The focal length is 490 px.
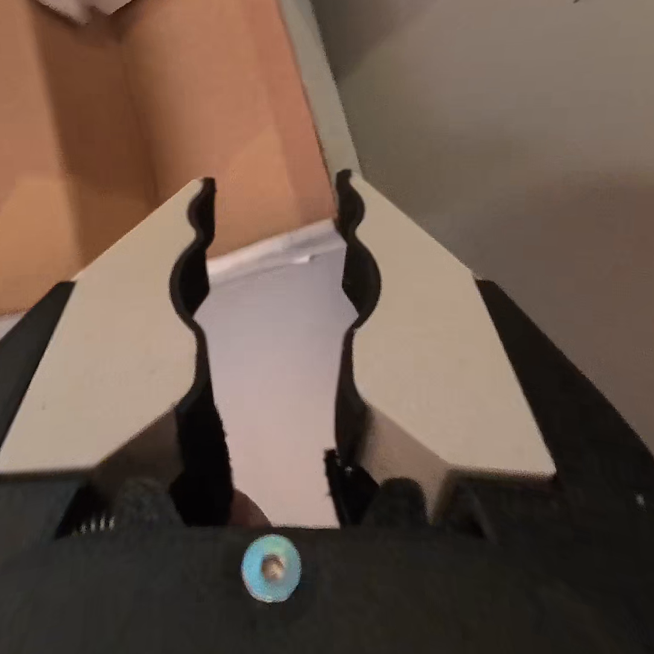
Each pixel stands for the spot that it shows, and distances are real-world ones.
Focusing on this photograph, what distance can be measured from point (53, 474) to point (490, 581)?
0.051 metres

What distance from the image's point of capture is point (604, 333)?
0.178 m

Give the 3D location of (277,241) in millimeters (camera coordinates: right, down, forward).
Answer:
(-17, -31, 158)

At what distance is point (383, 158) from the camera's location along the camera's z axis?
18.9 cm

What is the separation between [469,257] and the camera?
187mm

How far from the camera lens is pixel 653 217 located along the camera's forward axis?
0.544ft

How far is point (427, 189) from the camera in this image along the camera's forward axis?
0.186 metres

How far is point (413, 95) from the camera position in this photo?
0.180 meters

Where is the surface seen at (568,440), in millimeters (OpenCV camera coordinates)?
(32, 13, 73)

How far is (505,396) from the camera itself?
7.8 cm

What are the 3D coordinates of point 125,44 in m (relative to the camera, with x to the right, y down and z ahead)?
(-0.103, -0.145, 0.214)

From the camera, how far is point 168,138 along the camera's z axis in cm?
21.6

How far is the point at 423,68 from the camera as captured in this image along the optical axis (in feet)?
0.581
